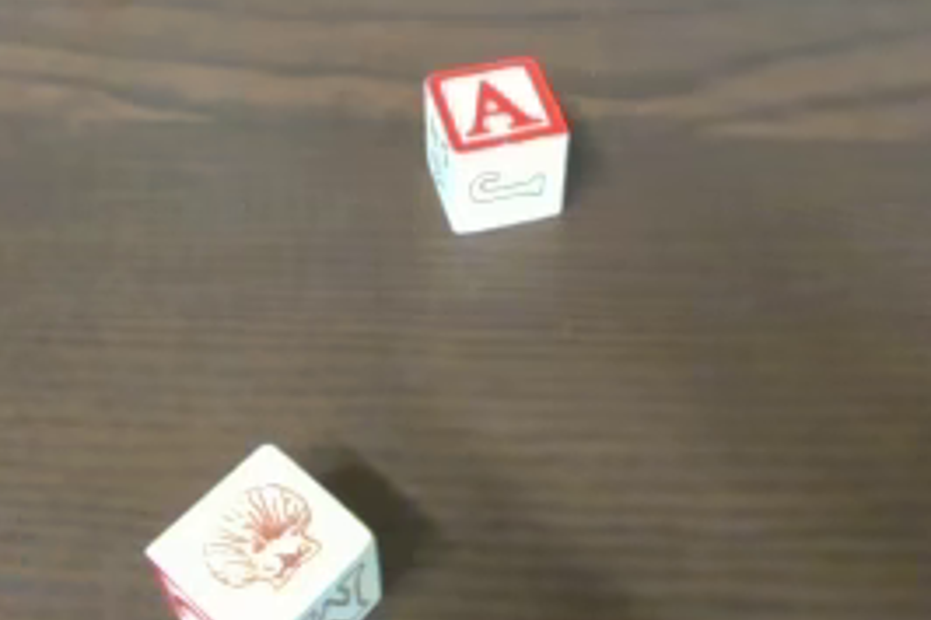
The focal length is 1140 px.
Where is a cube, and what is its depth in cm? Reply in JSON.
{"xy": [495, 131], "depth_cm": 27.8}
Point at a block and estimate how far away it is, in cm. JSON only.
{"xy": [271, 579], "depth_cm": 20.1}
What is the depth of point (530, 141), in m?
0.28
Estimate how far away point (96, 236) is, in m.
0.29
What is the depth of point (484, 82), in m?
0.29
